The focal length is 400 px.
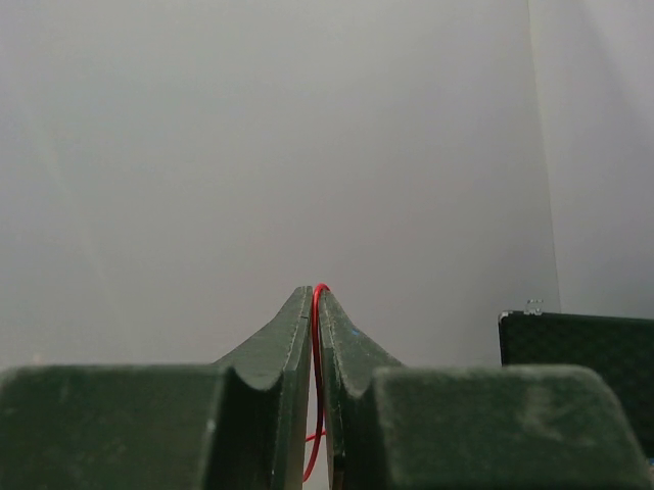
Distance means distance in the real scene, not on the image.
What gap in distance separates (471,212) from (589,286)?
0.295 m

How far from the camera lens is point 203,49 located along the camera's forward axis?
546mm

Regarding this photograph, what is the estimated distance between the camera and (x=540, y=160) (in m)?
0.790

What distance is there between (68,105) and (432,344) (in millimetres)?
701

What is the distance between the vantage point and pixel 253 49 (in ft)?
1.864

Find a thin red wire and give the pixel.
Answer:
[320,410]

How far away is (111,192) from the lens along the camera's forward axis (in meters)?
0.527

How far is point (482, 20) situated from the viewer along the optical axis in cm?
69.1

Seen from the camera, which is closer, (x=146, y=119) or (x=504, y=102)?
(x=146, y=119)

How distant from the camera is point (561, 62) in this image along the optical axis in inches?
27.05

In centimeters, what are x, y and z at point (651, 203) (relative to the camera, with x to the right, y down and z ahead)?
(52.5, -7.1, 62.5)

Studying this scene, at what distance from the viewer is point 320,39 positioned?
0.599 m

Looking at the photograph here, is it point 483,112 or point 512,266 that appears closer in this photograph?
point 483,112

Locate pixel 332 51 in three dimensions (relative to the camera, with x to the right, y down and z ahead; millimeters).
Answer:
(21, -301, 608)

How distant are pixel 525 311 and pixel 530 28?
51.5 centimetres

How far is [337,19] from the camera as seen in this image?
604mm

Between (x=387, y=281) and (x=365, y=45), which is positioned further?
(x=387, y=281)

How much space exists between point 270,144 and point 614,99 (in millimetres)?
543
